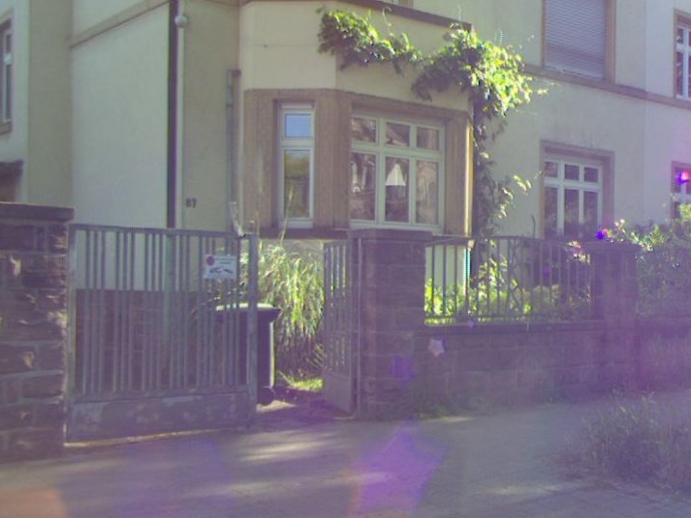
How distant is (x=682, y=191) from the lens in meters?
20.2

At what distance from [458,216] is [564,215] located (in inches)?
162

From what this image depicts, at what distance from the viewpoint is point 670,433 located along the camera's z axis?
7.57 meters

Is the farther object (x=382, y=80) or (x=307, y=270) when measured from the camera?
(x=382, y=80)

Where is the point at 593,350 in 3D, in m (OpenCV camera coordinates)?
(2.90, 1.04, 10.94)

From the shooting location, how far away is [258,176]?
1289cm

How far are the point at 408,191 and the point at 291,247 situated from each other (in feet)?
16.4

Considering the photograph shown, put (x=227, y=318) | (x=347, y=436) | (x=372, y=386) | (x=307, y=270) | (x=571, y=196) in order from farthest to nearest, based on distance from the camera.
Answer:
(x=571, y=196)
(x=307, y=270)
(x=227, y=318)
(x=372, y=386)
(x=347, y=436)

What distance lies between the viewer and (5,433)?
7.44 metres

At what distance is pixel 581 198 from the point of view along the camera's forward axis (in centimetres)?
1838

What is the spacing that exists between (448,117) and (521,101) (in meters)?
2.97

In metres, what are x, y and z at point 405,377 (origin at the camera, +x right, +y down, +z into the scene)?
(0.60, 1.12, 9.45)

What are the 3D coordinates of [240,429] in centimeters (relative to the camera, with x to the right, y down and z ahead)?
(-87, 141, 850)

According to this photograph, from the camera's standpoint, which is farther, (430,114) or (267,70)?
(430,114)

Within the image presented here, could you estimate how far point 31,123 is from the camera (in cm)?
1694

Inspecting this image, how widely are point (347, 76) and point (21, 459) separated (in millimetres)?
7732

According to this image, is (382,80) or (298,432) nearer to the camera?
(298,432)

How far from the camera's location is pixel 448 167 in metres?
14.8

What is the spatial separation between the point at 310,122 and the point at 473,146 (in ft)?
11.0

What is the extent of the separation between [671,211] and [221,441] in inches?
560

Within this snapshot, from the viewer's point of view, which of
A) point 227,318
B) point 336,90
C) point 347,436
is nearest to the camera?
point 347,436

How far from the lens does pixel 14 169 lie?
56.9 ft

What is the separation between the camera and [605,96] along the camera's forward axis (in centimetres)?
1850
